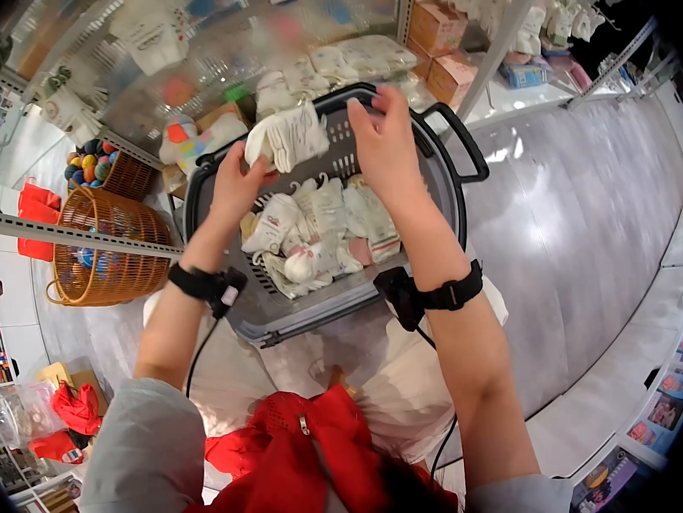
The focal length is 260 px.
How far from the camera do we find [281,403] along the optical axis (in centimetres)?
32.4

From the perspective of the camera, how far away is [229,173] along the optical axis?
11.27 inches

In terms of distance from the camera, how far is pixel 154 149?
0.605m

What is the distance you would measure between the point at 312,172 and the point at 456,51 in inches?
23.57

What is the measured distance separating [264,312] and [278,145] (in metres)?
0.336

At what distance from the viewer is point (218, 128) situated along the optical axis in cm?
50.4

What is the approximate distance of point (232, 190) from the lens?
0.931 ft

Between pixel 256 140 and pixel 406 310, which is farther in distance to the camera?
pixel 256 140

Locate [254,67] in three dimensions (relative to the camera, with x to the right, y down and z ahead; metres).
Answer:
(-0.263, -0.589, 0.629)

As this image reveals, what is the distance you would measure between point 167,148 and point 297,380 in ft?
2.635

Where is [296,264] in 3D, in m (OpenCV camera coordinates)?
(-0.105, 0.018, 0.613)

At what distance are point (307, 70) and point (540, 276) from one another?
0.969 meters

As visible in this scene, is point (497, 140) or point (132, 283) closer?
point (132, 283)

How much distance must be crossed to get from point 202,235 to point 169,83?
20.40 inches

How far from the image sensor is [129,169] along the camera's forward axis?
1.902 ft

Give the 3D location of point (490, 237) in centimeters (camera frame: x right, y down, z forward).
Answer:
(49.7, -6.1, 77.6)

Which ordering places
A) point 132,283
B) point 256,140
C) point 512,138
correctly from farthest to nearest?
point 512,138, point 132,283, point 256,140

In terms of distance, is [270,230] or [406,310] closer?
[406,310]

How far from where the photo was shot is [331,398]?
0.347 meters

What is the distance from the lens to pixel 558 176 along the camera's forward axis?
767mm

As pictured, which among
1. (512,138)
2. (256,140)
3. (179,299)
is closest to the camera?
(179,299)

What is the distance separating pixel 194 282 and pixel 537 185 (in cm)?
110.9

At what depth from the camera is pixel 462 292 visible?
21.8 centimetres
